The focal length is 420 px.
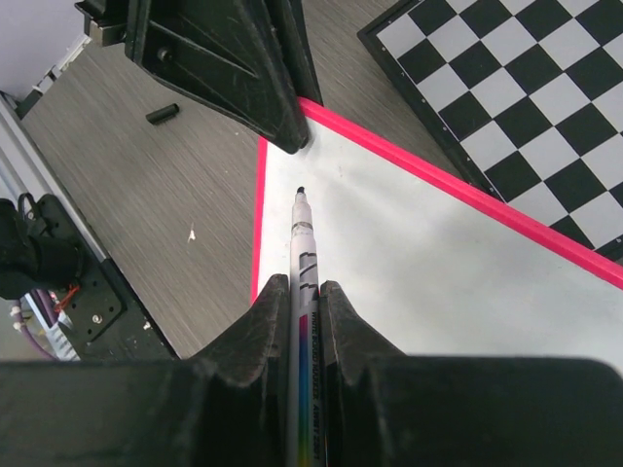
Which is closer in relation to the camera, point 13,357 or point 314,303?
point 314,303

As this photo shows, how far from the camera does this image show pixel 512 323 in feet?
0.631

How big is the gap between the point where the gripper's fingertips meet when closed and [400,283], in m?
0.084

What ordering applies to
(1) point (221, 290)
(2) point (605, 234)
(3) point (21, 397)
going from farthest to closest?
1. (1) point (221, 290)
2. (2) point (605, 234)
3. (3) point (21, 397)

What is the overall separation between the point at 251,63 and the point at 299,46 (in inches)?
0.94

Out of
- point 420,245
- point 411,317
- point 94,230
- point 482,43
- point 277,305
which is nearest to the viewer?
point 277,305

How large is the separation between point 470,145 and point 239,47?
0.276 metres

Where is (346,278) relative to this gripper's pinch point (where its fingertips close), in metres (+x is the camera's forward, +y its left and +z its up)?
(0.090, -0.021, -0.006)

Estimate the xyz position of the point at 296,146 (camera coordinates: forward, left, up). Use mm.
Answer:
(196, 7, 40)

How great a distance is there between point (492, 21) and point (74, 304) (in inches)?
21.85

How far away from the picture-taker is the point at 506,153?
37.7 cm

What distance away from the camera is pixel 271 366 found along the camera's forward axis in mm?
78

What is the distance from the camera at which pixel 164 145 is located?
1.691ft

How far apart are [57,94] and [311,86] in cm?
53.6

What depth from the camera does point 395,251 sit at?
21.1cm

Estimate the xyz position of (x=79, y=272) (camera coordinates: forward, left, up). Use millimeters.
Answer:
(510, 282, -48)

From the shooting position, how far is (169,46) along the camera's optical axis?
0.189 meters

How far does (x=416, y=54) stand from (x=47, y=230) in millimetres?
489

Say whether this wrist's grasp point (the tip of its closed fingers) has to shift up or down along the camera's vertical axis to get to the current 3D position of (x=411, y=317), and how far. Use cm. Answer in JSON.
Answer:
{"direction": "down", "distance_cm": 2.5}

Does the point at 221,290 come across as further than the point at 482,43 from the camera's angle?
Yes

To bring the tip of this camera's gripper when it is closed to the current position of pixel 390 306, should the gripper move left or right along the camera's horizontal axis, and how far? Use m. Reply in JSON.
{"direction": "right", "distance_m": 0.045}

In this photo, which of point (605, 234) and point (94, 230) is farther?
point (94, 230)

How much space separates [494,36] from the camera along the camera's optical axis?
1.291 feet

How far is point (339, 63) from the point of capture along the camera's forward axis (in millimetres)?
458

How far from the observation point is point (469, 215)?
0.574ft

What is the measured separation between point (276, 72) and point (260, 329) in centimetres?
12.0

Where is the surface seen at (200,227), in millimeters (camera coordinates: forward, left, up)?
(485, 128, 7)
